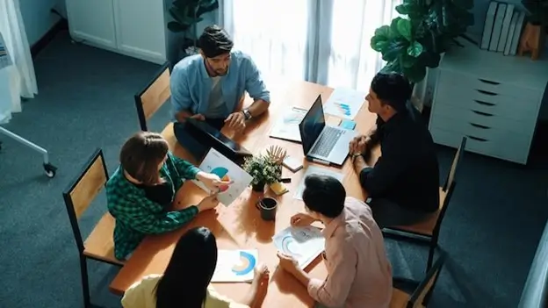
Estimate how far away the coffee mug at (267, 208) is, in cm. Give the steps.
Opposite edges: (266, 196), (266, 220)
Actual size parallel to the image plane ≈ 9.9 cm
Size in pixels = 220 - 196 = 24 px
Focal length ≈ 760 px
Distance = focal length · actual size / size in pixels = 760 · 9.9 / 24 = 313.5 cm
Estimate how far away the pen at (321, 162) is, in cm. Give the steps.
Opposite edges: (312, 159), (329, 163)
Actual size parallel to the image plane ≈ 8.2 cm
Size in pixels = √((329 - 312)² + (163 - 159)²) = 17 px
Distance = focal length · actual size / size in pixels = 760 · 8.2 / 17 = 366.6 cm
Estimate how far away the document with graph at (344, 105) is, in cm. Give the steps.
Opposite edges: (328, 98), (361, 107)
Actual size parallel to the image plane ≈ 17.7 cm
Size in pixels = √((361 - 328)² + (107 - 98)²) = 34 px
Distance = focal length · actual size / size in pixels = 760 · 17.7 / 34 = 395.6 cm
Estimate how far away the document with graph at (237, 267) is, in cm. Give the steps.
Opposite edges: (216, 264), (257, 264)
Actual size parallel to the image plane ≈ 15.6 cm
Size in pixels = 257 - 216 = 41 px
Distance = focal length · actual size / size in pixels = 760 · 15.6 / 41 = 289.2 cm
